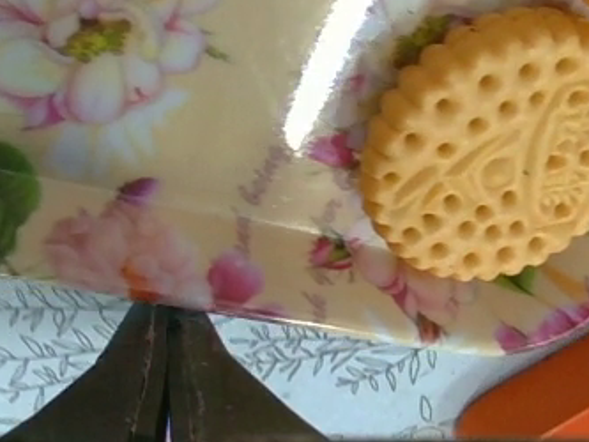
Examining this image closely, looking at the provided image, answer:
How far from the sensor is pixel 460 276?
139 mm

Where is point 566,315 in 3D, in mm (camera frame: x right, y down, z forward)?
(50, 18, 153)

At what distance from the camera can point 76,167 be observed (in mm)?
121

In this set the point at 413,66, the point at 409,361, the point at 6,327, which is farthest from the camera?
the point at 409,361

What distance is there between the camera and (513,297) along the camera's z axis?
0.150 metres

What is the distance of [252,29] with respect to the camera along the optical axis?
115 millimetres

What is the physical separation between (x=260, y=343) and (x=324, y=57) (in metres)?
0.066

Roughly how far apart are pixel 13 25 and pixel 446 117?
0.216 feet

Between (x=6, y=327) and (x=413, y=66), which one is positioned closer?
(x=413, y=66)

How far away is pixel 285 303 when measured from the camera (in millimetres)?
132

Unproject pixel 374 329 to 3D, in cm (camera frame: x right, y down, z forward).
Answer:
(1.3, 1.9, 13.8)

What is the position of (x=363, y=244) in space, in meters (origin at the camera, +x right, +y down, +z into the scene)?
(0.012, 0.004, 0.144)

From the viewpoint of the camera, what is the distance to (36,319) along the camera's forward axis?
14.2cm

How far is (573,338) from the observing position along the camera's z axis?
185 millimetres

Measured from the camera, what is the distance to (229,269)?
13.0 centimetres

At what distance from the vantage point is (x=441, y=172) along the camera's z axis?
0.413 feet

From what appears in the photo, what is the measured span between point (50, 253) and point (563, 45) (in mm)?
83

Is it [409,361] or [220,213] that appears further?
[409,361]

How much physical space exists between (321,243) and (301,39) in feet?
0.128

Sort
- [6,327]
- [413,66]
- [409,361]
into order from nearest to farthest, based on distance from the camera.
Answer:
[413,66]
[6,327]
[409,361]
